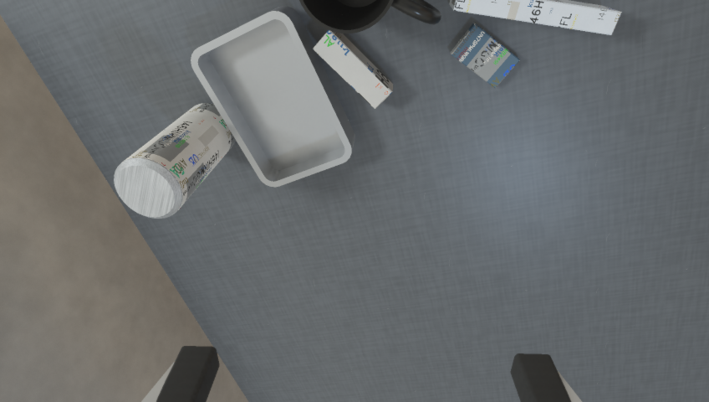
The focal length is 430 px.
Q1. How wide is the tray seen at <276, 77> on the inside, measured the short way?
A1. 8.8 centimeters

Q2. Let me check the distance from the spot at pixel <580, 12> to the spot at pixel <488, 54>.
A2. 7.3 centimeters

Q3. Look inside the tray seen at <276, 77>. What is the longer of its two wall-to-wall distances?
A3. 13.2 centimeters

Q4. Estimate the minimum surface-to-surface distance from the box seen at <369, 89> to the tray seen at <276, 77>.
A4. 0.4 centimeters

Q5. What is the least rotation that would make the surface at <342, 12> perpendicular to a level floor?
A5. 7°

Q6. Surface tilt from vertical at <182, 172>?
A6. 0°

